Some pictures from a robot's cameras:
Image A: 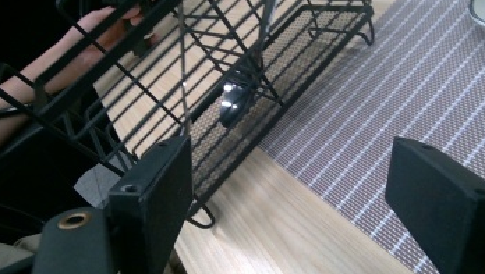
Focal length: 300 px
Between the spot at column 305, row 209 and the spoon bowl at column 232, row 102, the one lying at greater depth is the spoon bowl at column 232, row 102.
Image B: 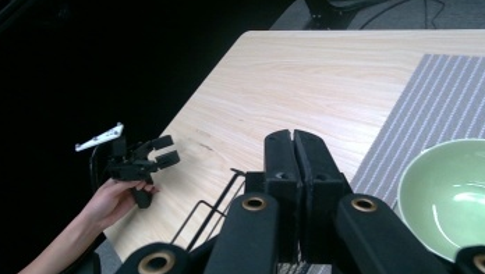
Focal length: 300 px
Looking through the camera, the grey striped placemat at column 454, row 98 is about 382 mm away.
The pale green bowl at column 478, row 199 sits 293 mm from the camera.
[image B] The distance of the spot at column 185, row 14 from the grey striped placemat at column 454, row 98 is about 1206 mm.
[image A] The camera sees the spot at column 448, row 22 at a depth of 210 mm.
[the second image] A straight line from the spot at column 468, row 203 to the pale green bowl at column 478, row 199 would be 10 mm long.
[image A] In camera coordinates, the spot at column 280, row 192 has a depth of 205 mm.
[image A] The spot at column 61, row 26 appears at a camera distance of 1053 mm.
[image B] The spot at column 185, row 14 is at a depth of 1346 mm.
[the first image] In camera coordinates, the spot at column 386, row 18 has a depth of 248 mm.
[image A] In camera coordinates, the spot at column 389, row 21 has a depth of 244 mm.
